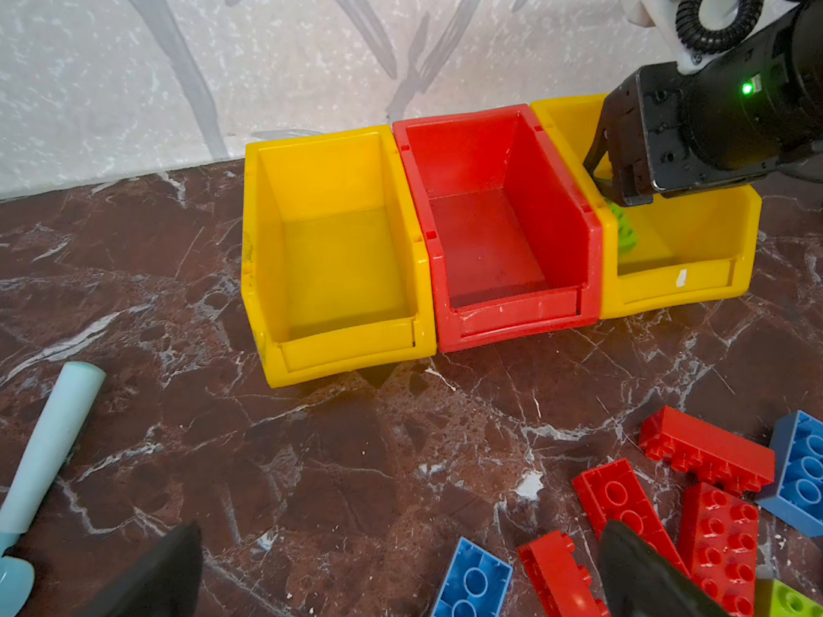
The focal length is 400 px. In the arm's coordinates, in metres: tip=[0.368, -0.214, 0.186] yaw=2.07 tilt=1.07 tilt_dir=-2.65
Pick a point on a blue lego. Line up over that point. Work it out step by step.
Blue lego: pixel (474, 586)
Where the gripper would land: (398, 584)
Offset right in the picture ≈ 0.042 m
Offset up in the picture ≈ -0.002 m
Picture right, in the arm's axes = (cos(yaw), sin(yaw)) = (cos(2.07), sin(2.07)) = (-0.479, 0.878)
Picture up, in the arm's axes = (-sin(yaw), cos(yaw)) = (-0.878, -0.479)
Move = offset right × picture right + offset up × picture up = 0.042 × (-0.479, 0.878) + (-0.002) × (-0.878, -0.479) = (-0.018, 0.038) m
Target = tip + move = (0.368, -0.214) + (-0.018, 0.038) = (0.350, -0.176) m
Length of the move = √((-0.018)² + 0.038²) = 0.042 m
Lined up to begin with (within 0.02 m)? 0.042 ≥ 0.02, so no
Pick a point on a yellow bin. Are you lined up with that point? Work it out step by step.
Yellow bin: pixel (335, 259)
Where the gripper would land: (398, 584)
Offset right in the picture ≈ -0.055 m
Offset up in the picture ≈ 0.232 m
Picture right, in the arm's axes = (cos(yaw), sin(yaw)) = (cos(2.07), sin(2.07)) = (-0.479, 0.878)
Picture up, in the arm's axes = (-sin(yaw), cos(yaw)) = (-0.878, -0.479)
Move = offset right × picture right + offset up × picture up = -0.055 × (-0.479, 0.878) + 0.232 × (-0.878, -0.479) = (-0.177, -0.159) m
Target = tip + move = (0.368, -0.214) + (-0.177, -0.159) = (0.191, -0.373) m
Length of the move = √((-0.177)² + (-0.159)²) = 0.238 m
Lined up (within 0.02 m)? 0.238 ≥ 0.02, so no
